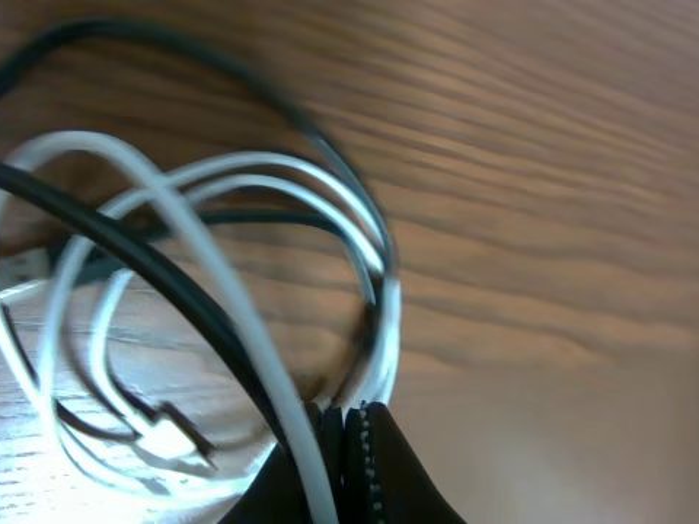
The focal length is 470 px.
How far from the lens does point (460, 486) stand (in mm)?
216

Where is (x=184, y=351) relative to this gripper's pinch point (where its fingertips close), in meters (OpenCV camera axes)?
(-0.049, -0.006, 0.049)

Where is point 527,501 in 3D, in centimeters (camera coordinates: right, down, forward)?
(9.1, 12.3, 24.2)

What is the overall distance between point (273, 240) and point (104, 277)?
1.95 inches

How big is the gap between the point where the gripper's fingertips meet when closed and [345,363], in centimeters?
7.7

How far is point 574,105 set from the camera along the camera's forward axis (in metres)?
0.20

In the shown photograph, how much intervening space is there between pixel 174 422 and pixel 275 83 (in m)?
0.11

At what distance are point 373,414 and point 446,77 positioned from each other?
128mm

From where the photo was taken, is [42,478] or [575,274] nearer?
[42,478]

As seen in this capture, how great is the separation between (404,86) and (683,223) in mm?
191

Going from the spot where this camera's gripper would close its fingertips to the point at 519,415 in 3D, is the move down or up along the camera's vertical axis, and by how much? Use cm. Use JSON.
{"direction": "down", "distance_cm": 3.9}

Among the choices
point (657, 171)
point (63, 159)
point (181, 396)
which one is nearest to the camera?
point (63, 159)

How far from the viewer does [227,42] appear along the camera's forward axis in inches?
5.21

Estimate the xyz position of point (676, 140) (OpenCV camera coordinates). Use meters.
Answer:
(0.164, -0.061, 0.237)

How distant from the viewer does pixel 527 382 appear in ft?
0.73

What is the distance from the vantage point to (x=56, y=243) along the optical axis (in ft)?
0.40

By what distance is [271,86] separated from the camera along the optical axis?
140 mm

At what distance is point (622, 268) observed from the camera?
0.24 metres

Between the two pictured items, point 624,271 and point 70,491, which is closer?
point 70,491

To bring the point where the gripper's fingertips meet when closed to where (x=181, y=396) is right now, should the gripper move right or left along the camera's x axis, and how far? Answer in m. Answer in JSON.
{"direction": "left", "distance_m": 0.051}

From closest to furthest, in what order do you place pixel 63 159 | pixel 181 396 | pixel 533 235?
pixel 63 159, pixel 181 396, pixel 533 235

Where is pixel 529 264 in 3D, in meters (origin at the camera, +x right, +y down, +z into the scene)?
(0.078, 0.001, 0.206)

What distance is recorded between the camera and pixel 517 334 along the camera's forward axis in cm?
21.2

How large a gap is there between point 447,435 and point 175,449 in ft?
0.38

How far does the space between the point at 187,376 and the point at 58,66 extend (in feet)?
0.30

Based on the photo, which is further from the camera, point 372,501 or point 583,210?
point 583,210

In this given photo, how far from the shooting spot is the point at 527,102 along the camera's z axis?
0.615 feet
